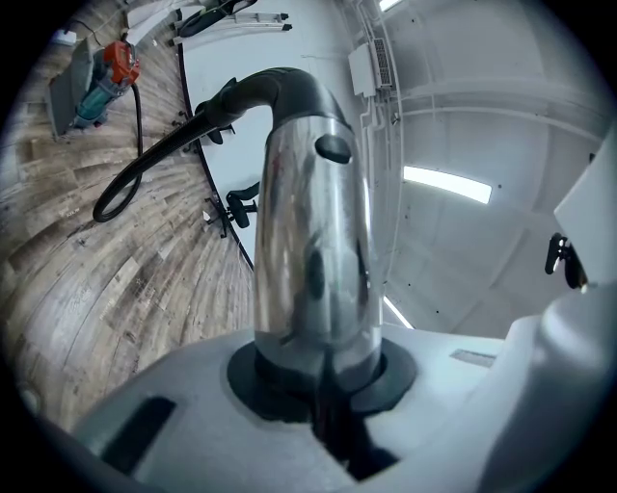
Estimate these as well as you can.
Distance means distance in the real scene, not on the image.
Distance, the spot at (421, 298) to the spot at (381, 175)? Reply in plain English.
Roughly 10.6 ft in a straight line.
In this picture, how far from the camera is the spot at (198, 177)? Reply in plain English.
About 5.4 ft from the camera.
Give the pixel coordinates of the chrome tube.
(313, 250)
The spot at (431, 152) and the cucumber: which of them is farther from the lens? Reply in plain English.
I don't see the cucumber anywhere in the frame.
